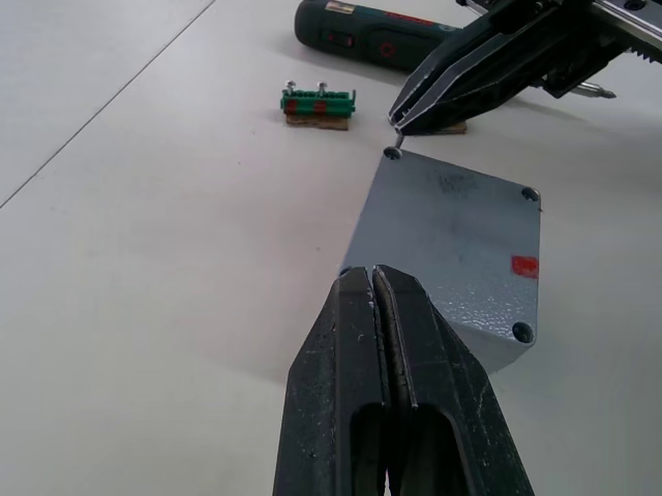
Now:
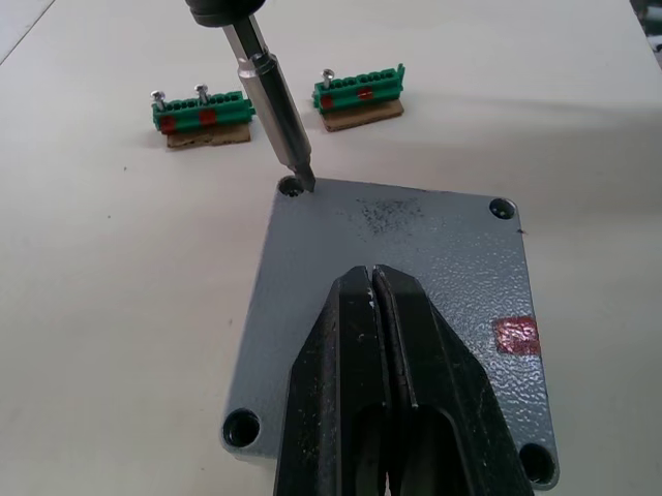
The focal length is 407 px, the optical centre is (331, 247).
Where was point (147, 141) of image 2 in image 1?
[272, 116]
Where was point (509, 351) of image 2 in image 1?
[518, 273]
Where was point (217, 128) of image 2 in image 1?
[325, 116]
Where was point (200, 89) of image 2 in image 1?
[321, 85]
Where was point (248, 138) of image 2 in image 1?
[346, 128]
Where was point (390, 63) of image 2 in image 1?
hidden
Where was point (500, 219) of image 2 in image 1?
[527, 200]
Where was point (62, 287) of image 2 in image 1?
[203, 203]
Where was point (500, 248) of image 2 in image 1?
[522, 216]
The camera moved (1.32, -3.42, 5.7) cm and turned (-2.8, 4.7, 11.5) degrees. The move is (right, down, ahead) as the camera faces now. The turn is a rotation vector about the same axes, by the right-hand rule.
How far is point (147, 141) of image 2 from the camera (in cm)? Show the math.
Same point in image 1: (272, 116)
Lens distortion: small
Without the rotation = (272, 116) rotated by (2.8, -4.7, -11.5) degrees = (208, 110)
Disparity in x = 208 - 147 = 61 px
Pixels from centre = 208 - 331 = -123 px
Depth = (focal length * move right - pixels from centre * move ahead) / disparity = (407 * 1.32 - (-123) * 5.7) / 61 = (537.24 - (-701.1)) / 61 = 1238.34 / 61 = 20.3 cm
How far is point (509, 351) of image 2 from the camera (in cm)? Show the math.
Same point in image 1: (518, 273)
Lens distortion: small
Without the rotation = (518, 273) rotated by (2.8, -4.7, -11.5) degrees = (479, 219)
Disparity in y = 219 - 351 = -132 px
Pixels from centre = 219 - 247 = -28 px
Depth = (focal length * move down - pixels from centre * move ahead) / disparity = (407 * (-3.42) - (-28) * 5.7) / (-132) = (-1391.94 - (-159.6)) / (-132) = -1232.34 / (-132) = 9.3 cm
